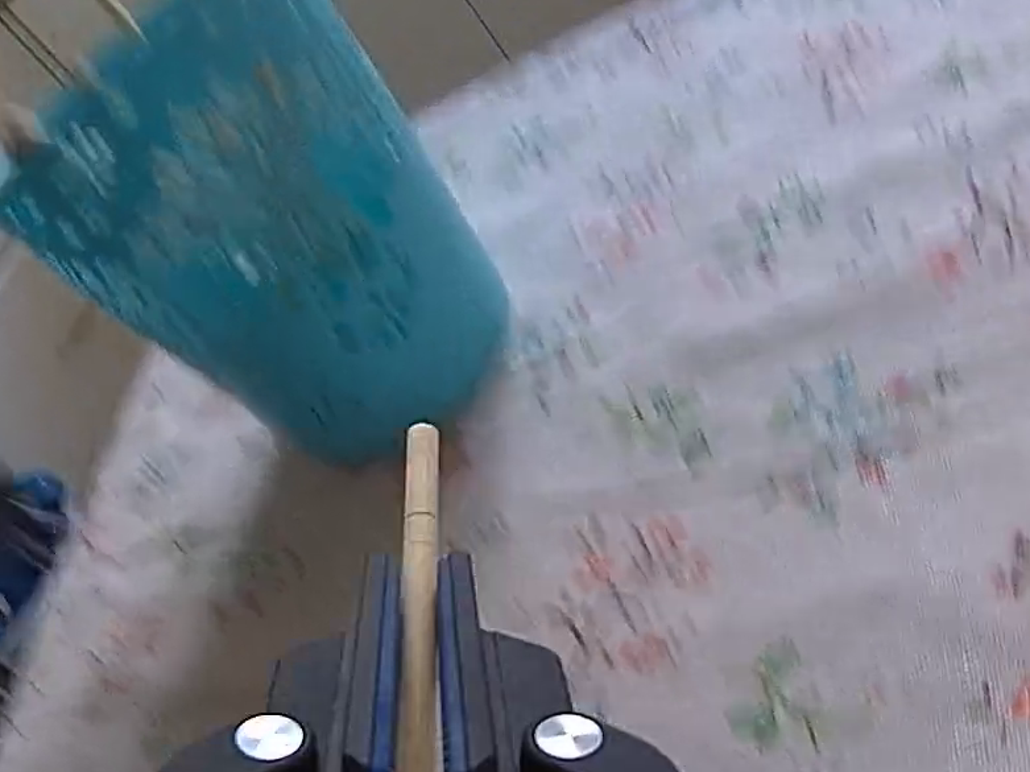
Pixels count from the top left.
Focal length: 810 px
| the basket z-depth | 8.4 inches |
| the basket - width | 4.1 inches |
